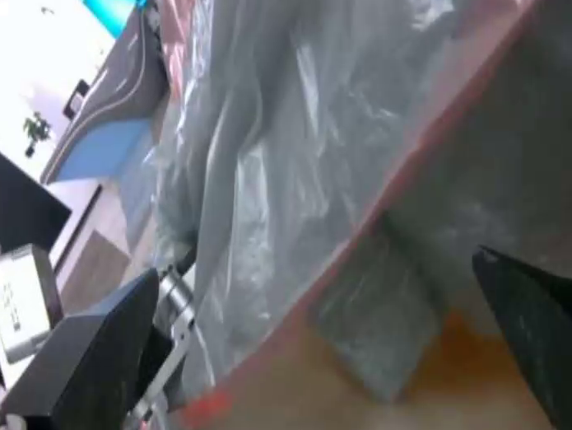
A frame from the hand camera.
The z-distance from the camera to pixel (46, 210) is 576 centimetres.
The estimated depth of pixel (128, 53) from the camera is 570 centimetres.
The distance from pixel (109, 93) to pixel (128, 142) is 56 centimetres.
